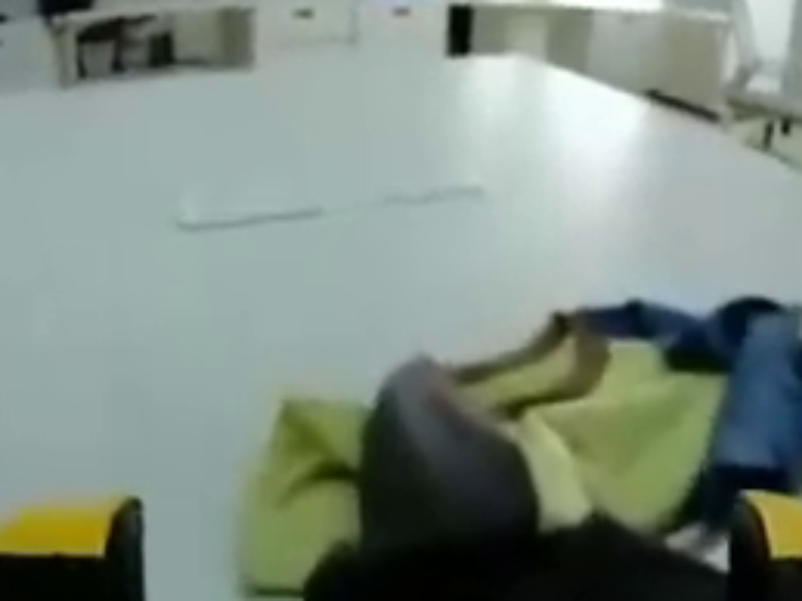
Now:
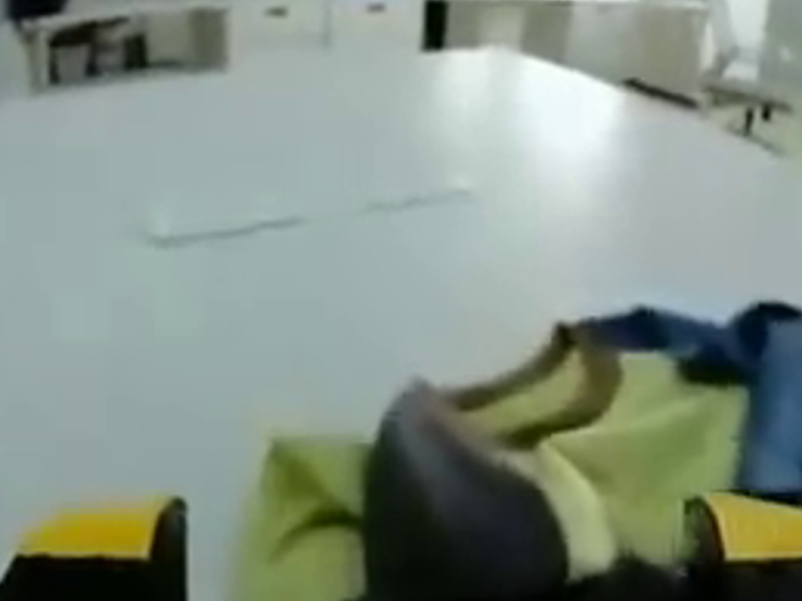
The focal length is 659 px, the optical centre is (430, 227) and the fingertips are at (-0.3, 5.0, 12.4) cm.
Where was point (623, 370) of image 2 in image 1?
[612, 354]
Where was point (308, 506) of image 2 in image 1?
[312, 461]
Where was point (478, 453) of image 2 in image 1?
[470, 421]
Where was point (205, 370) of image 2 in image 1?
[223, 342]
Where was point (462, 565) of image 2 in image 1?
[446, 517]
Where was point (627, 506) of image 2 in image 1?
[605, 473]
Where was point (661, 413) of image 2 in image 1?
[641, 393]
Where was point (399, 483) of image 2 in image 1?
[394, 444]
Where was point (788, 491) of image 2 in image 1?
[758, 469]
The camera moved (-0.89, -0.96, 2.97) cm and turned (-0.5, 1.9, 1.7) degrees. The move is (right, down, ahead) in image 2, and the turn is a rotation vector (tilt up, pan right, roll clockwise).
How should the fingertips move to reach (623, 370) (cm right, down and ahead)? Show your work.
Match in image 1: (612, 354)
Lens distortion: small
Corrected for the turn = (612, 354) rotated by (0.5, -1.9, -1.7) degrees = (592, 342)
Disparity in x = 592 - 623 = -31 px
Pixels from centre = 592 - 430 = 162 px
Depth = (focal length * move right - pixels from centre * move ahead) / disparity = (659 * (-0.89) - 162 * 2.97) / (-31) = (-586.51 - 481.14) / (-31) = -1067.65 / (-31) = 34.4 cm
Right of the camera ≈ 10.6 cm
Down from the camera ≈ 7.8 cm
From the fingertips = (right, down, depth) - fingertips = (10.6, 7.8, 34.4) - (-0.3, 5.0, 12.4) = (10.9, 2.8, 22.0) cm
Between the fingers? no
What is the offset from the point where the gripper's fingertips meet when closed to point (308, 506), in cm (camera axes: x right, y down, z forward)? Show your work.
Match in image 1: (312, 461)
Lens distortion: too large to triangulate
Depth by eye ≈ 25.9 cm
Right of the camera ≈ -5.2 cm
Down from the camera ≈ 11.9 cm
From the fingertips = (right, down, depth) - fingertips = (-5.2, 11.9, 25.9) - (-0.3, 5.0, 12.4) = (-4.9, 6.9, 13.5) cm
Between the fingers? no
